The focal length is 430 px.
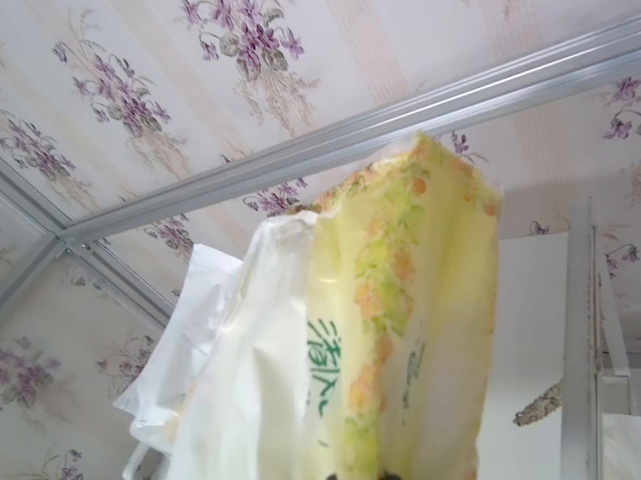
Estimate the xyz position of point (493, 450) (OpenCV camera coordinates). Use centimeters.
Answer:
(8.6, 9.7, 20.5)

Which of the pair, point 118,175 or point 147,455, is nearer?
point 147,455

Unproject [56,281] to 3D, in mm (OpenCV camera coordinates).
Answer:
(-456, 68, 791)

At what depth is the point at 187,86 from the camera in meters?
0.503

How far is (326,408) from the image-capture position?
10.4 centimetres

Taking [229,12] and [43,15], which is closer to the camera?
[229,12]

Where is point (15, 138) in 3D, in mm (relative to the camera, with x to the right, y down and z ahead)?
(-441, -138, 672)

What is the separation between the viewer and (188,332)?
1.105 ft

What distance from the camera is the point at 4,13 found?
0.518 m

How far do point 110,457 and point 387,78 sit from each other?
0.804 metres

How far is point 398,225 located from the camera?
0.103 m

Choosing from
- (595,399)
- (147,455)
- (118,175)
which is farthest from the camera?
(118,175)

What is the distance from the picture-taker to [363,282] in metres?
0.101

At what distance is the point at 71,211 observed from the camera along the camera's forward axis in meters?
0.765

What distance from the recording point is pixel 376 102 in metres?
0.429

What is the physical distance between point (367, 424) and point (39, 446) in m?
0.855

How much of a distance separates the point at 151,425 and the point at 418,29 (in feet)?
1.159

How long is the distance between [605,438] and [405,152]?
0.965ft

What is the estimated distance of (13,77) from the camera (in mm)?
584

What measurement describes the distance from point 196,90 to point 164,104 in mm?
54

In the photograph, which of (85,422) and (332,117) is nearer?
(332,117)

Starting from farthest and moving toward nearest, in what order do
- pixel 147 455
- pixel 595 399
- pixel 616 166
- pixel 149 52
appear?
pixel 149 52, pixel 616 166, pixel 147 455, pixel 595 399

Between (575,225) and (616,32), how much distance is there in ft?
0.487
